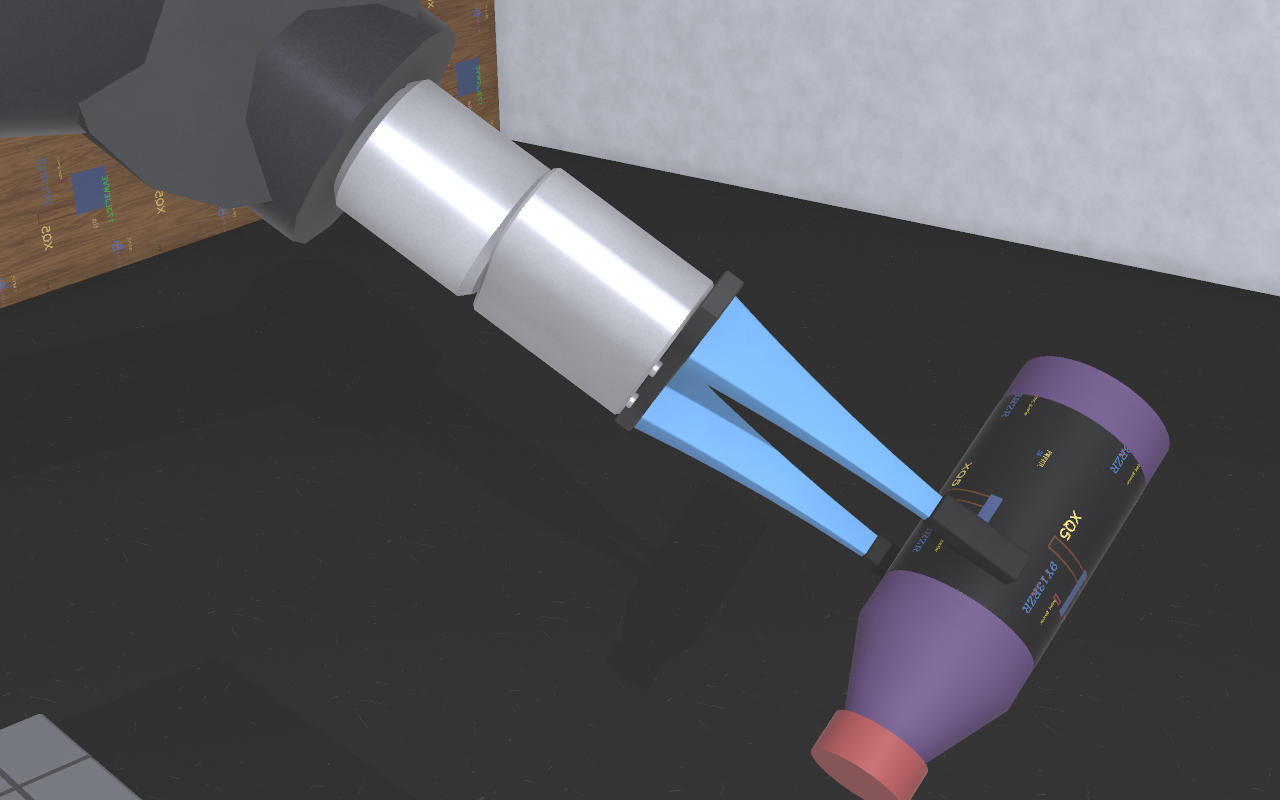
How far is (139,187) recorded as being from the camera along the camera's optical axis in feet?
11.268

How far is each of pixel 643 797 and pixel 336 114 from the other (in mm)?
1499

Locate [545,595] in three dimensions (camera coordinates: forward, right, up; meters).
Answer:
(2.303, -0.116, -0.241)

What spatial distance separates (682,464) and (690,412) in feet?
6.816

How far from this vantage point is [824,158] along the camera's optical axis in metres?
3.697

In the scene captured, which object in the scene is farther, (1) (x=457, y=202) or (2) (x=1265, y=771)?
(2) (x=1265, y=771)

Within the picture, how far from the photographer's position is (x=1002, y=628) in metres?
0.512

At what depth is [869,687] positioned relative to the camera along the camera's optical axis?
0.516 metres

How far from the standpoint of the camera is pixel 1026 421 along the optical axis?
1.765 ft

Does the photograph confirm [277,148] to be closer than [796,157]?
Yes

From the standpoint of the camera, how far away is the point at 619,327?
50.6cm

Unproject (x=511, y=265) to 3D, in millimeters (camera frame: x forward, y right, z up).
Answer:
(511, -35, 37)

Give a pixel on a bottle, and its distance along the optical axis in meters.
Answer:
(960, 616), 0.511 meters

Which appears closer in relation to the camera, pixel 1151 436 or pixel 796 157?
pixel 1151 436

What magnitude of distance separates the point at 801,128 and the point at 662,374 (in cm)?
323.0

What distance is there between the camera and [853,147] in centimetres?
364.7

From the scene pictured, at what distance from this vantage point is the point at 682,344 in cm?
50.9

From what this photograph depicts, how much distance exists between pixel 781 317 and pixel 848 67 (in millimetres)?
682
